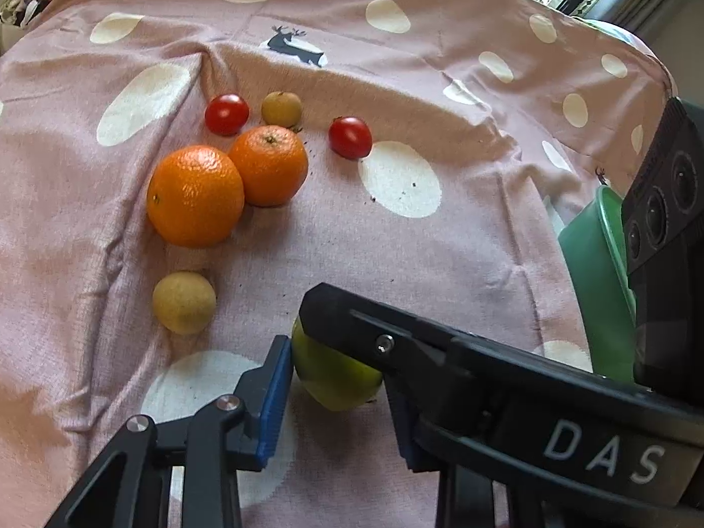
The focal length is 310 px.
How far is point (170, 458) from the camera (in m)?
0.064
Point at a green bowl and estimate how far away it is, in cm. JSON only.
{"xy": [593, 246], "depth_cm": 16.6}
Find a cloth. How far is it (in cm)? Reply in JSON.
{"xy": [492, 100], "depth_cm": 33.5}
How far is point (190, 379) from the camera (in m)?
0.110
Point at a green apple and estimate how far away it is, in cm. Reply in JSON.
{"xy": [339, 382], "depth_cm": 10.0}
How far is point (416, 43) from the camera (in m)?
0.314
